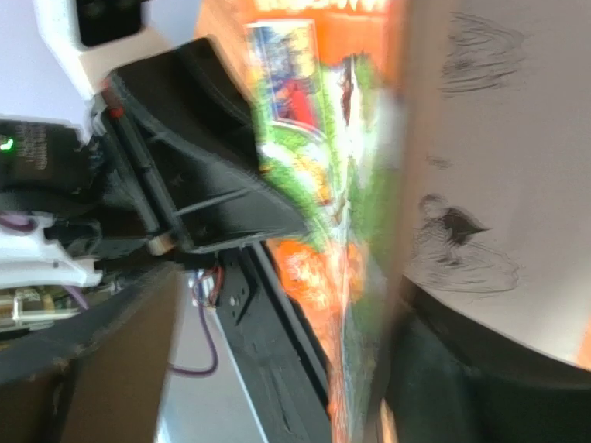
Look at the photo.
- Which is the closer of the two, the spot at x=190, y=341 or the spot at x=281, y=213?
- The spot at x=281, y=213.
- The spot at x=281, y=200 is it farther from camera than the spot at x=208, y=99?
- No.
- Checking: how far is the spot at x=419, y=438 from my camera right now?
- 102 millimeters.
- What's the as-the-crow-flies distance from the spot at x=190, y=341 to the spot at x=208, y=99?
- 532 millimeters.
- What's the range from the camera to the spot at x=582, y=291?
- 245 millimeters.
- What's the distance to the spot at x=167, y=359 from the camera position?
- 137 millimeters.
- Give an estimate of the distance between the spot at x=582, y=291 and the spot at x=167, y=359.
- 205 millimeters.
